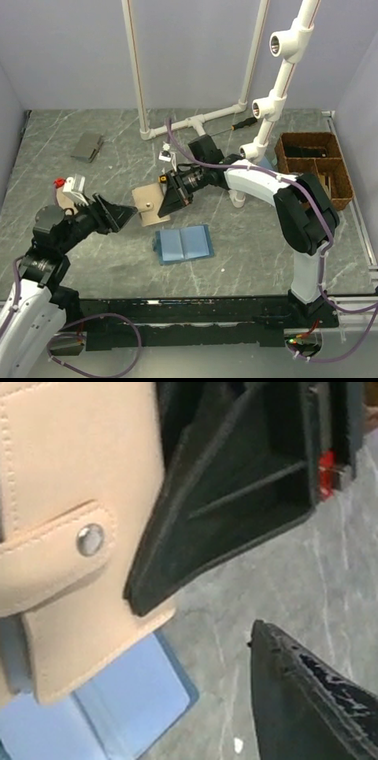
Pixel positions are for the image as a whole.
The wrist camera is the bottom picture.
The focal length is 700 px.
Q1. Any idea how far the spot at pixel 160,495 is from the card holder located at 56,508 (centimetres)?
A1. 4.5 centimetres.

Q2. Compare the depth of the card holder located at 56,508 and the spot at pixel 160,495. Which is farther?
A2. The spot at pixel 160,495.

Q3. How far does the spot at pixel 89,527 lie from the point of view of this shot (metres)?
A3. 0.205 metres.

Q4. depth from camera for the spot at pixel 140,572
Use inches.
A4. 9.0 inches.

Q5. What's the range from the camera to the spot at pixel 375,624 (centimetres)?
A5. 64.9 centimetres.

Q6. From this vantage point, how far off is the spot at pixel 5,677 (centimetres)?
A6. 21.6 centimetres.

